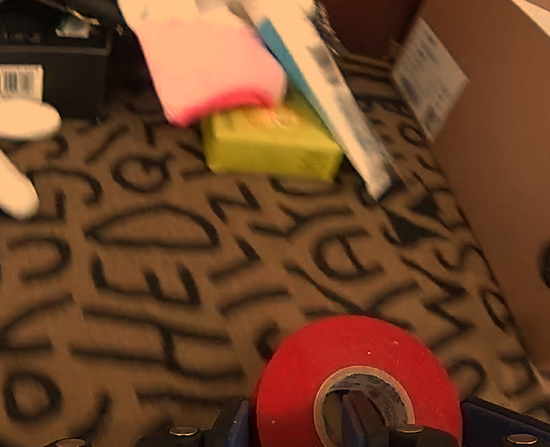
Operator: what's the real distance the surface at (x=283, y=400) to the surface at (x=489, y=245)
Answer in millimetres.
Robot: 181 mm
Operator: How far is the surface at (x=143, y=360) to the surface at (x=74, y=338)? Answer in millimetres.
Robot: 26 mm
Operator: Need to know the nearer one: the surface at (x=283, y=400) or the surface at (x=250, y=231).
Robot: the surface at (x=283, y=400)
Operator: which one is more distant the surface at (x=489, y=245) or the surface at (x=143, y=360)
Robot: the surface at (x=489, y=245)
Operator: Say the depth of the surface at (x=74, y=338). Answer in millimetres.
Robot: 170 mm
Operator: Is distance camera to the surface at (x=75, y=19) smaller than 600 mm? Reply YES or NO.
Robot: YES
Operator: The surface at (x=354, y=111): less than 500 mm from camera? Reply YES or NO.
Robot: YES
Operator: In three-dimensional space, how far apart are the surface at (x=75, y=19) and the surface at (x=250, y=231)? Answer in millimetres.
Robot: 154 mm
